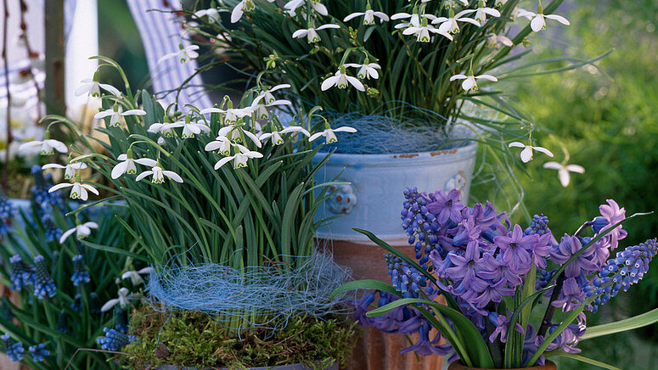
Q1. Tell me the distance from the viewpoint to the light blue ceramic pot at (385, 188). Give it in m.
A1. 1.092 m

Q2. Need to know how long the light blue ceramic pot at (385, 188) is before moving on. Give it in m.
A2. 0.115 m

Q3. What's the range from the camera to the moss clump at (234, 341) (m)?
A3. 1.015 m

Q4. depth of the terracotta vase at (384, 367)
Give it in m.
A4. 1.132 m

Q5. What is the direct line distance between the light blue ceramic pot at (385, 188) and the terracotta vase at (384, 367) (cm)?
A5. 13.8 cm

